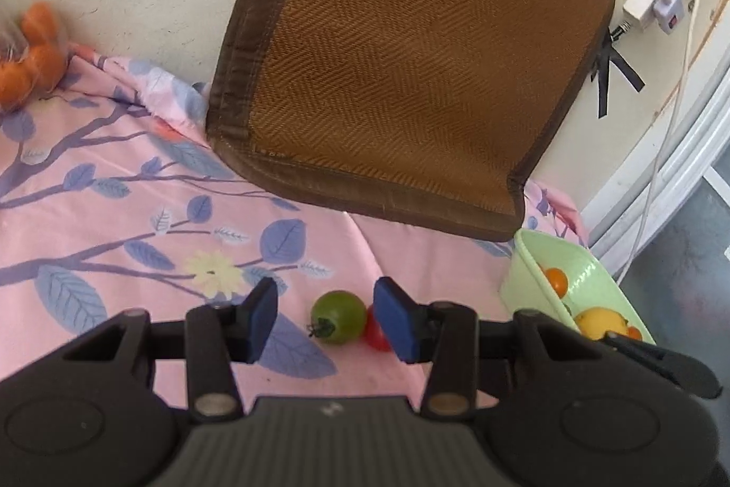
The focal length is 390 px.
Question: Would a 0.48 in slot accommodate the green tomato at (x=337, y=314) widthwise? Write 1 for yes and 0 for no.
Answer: 0

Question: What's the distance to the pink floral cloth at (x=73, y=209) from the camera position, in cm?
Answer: 18.0 cm

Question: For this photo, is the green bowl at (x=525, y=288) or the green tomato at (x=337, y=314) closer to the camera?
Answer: the green tomato

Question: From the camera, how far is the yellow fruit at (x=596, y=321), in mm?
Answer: 259 mm

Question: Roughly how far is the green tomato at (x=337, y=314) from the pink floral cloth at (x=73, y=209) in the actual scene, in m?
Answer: 0.152 m

